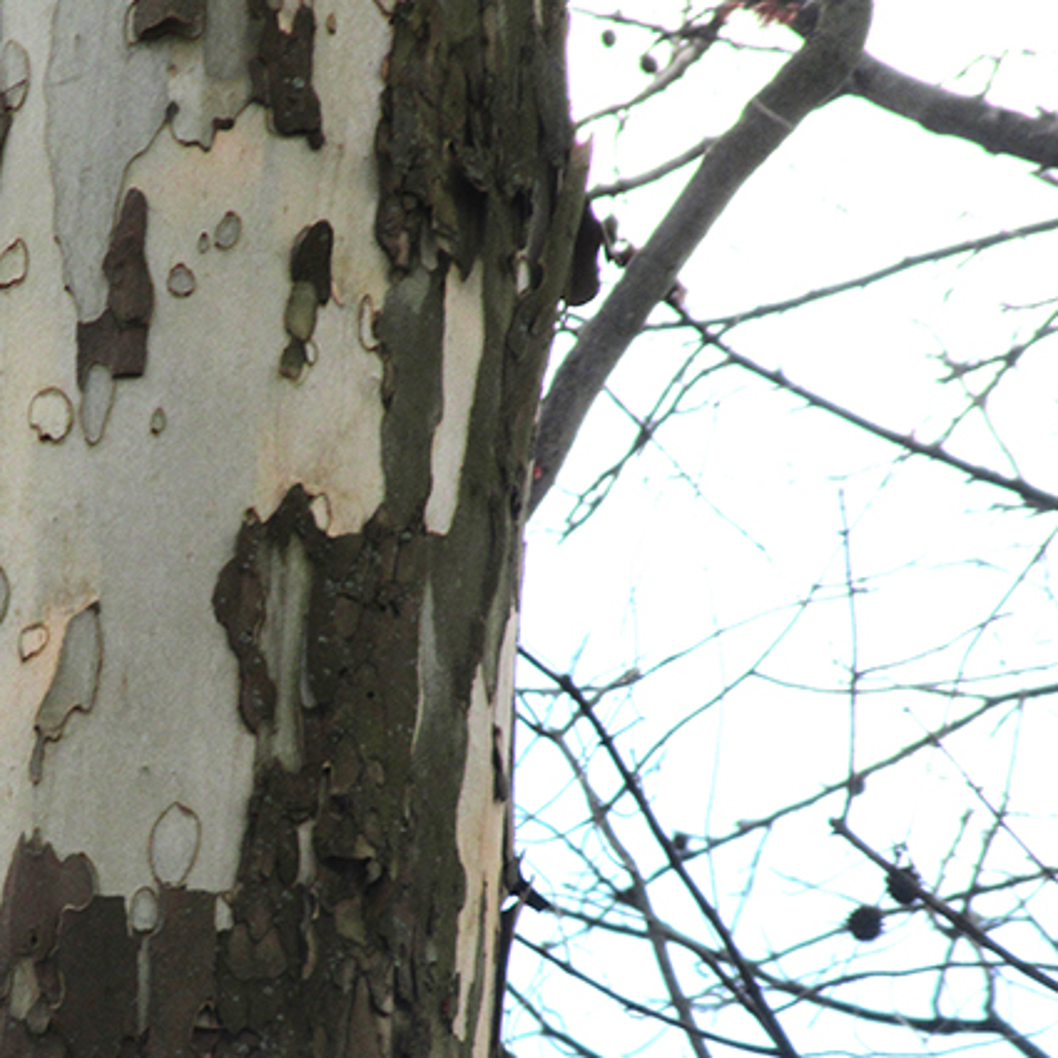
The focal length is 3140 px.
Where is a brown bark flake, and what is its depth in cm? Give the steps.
Location: (123, 299)
Opposite edges: (110, 374), (138, 190)
Apparent span = sqrt((138 - 110)^2 + (374 - 190)^2) = 186 px
True span ≈ 11.0 cm
Distance from the camera = focal length * true span / apparent span = 3140 * 11.0 / 186 = 185.7 cm
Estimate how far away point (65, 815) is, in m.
1.774
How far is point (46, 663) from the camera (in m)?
1.801
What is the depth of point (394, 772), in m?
1.830
